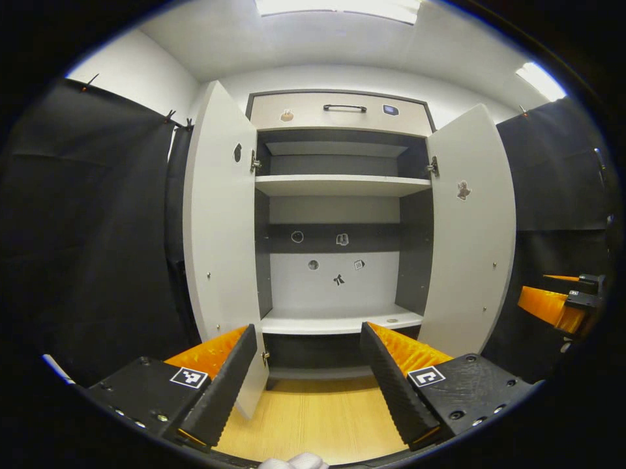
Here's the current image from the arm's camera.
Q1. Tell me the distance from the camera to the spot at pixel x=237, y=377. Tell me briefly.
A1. Estimated at 0.085 m.

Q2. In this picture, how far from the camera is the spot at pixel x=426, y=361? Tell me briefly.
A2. Close to 0.078 m.

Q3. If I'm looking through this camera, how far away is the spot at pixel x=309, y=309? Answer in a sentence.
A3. I'd say 0.682 m.

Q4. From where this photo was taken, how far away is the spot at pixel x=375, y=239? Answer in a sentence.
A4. Its depth is about 0.708 m.

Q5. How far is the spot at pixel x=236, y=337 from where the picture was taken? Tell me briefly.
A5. Roughly 0.121 m.

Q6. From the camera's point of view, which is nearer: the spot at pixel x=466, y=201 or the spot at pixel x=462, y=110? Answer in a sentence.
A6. The spot at pixel x=466, y=201 is the nearer one.

